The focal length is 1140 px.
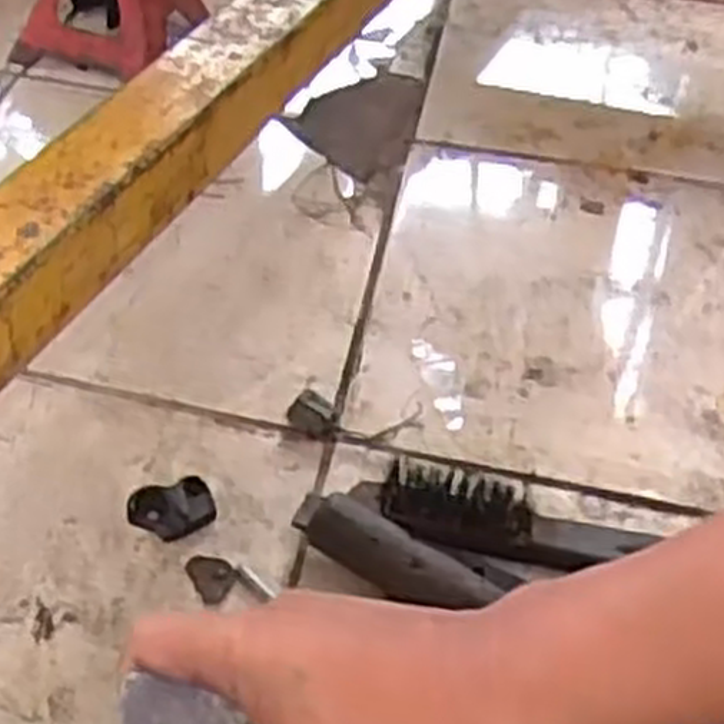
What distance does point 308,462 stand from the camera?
0.80 metres

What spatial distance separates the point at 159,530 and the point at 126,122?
0.28 m

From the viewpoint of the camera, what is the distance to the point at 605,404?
2.868ft

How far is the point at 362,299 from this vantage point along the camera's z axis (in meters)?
0.93

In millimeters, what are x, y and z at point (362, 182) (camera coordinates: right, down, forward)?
(0, -169, 1074)

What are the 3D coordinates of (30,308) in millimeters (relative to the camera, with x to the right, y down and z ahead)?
(-198, -32, 667)

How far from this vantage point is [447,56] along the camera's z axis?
4.215 ft

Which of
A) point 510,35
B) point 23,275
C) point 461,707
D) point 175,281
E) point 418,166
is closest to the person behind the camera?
point 461,707

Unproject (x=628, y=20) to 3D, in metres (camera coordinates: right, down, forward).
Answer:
(0.307, -0.396, 1.339)

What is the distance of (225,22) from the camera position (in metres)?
0.89

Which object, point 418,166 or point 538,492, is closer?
point 538,492

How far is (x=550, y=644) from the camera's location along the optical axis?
33.6 cm

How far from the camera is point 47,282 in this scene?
2.223 ft

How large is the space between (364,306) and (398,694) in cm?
59.9

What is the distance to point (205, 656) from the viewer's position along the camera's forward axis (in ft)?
1.20

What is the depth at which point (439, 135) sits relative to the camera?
1135 mm

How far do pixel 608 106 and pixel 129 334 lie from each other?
2.375 feet

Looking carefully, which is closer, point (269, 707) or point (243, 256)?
point (269, 707)

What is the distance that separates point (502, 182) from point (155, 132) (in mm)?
407

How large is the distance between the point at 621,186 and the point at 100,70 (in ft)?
1.71

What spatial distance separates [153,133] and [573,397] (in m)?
0.36

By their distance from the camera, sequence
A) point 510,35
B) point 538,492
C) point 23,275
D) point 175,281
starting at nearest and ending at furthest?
1. point 23,275
2. point 538,492
3. point 175,281
4. point 510,35

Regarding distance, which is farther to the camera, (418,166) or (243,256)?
(418,166)
